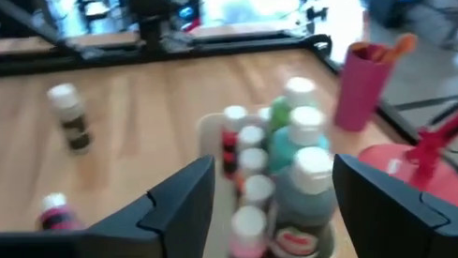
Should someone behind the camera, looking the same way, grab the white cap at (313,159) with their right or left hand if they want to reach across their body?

left

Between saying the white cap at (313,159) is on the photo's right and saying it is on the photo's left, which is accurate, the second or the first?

the first

